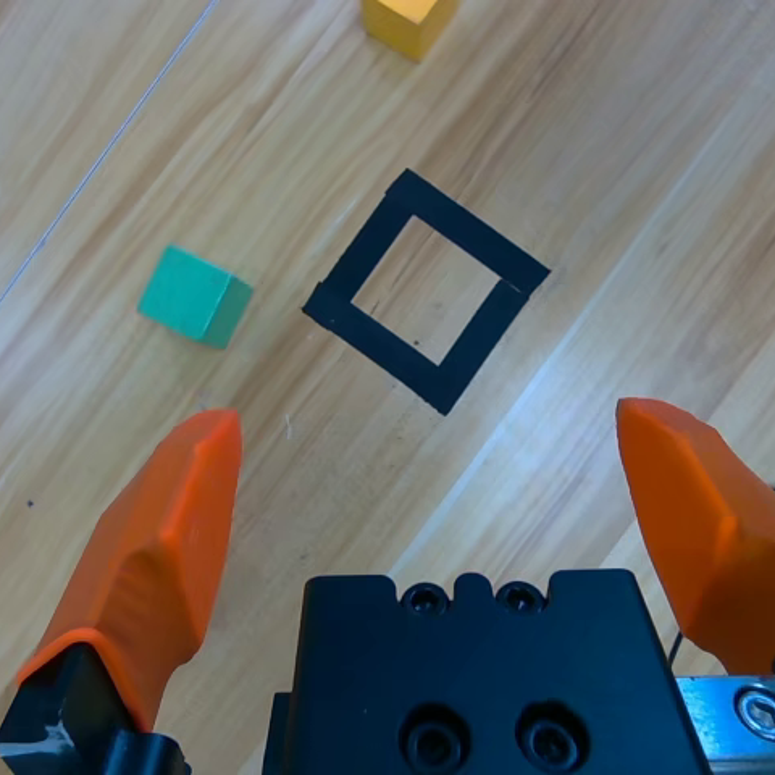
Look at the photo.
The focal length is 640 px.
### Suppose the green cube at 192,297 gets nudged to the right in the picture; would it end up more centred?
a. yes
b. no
a

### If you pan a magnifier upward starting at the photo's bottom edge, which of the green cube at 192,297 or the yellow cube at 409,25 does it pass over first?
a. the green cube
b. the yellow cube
a

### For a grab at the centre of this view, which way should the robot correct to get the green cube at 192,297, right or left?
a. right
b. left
b

